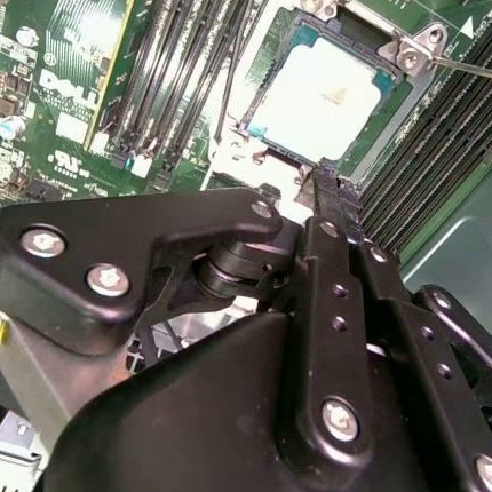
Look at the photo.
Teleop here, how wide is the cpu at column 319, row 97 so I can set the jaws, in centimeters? 4.3 centimeters
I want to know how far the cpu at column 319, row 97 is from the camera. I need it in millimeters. 192 millimeters
